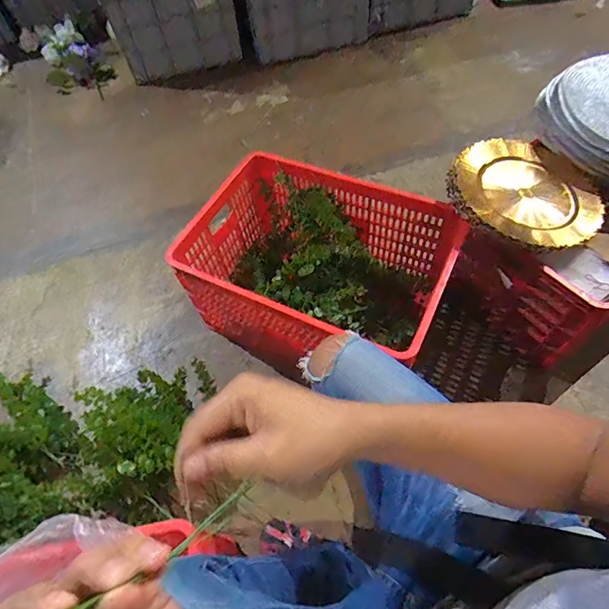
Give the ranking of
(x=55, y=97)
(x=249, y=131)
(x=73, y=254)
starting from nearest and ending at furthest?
1. (x=73, y=254)
2. (x=249, y=131)
3. (x=55, y=97)

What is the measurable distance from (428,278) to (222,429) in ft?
3.294

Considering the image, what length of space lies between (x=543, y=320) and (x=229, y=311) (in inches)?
28.75

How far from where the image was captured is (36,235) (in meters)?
1.449

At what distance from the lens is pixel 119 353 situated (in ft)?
3.925

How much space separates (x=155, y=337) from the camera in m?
1.211

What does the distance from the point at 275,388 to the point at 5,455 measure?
0.990 metres

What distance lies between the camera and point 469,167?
98.6cm

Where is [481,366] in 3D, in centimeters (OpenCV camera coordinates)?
(47.2, 16.6, 110.7)

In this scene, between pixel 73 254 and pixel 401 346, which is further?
pixel 73 254

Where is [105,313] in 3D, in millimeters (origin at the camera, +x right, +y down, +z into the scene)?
(-612, 28, 1279)

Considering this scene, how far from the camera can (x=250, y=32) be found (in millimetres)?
1882

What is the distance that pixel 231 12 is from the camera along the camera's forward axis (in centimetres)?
177.5

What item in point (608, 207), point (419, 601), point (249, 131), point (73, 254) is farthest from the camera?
point (249, 131)

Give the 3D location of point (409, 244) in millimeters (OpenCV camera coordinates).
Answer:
(281, -161, 1116)

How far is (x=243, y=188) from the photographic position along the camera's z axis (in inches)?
45.88

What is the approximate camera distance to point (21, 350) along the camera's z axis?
121.0cm

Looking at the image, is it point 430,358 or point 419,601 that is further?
point 430,358

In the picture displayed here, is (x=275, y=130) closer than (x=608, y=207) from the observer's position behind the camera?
No

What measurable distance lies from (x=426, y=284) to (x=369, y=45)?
1.279 m

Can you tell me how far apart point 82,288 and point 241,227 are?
56.7 cm

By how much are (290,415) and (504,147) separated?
94.3cm

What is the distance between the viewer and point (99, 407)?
3.085 ft
